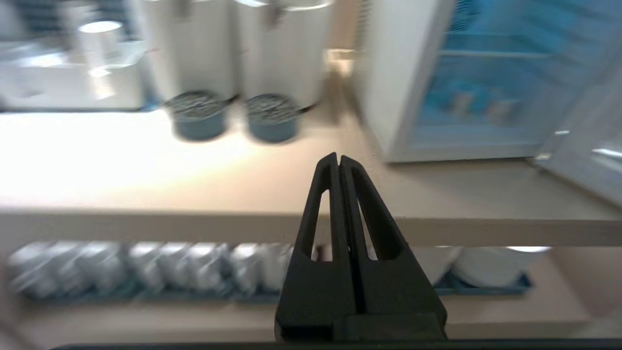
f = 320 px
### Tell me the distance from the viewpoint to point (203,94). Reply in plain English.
The distance from the camera to point (203,94) is 704 mm.

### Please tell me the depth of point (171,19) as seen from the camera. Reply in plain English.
The camera sees point (171,19) at a depth of 597 mm.

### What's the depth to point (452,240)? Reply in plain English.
Along the camera's viewing axis, point (452,240) is 603 mm out.

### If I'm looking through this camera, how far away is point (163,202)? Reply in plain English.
Point (163,202) appears at a camera distance of 523 mm.

